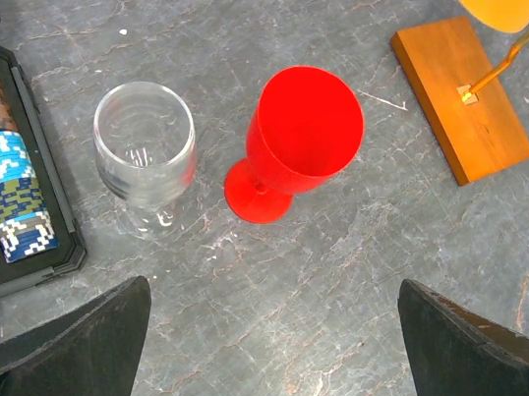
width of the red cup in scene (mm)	73
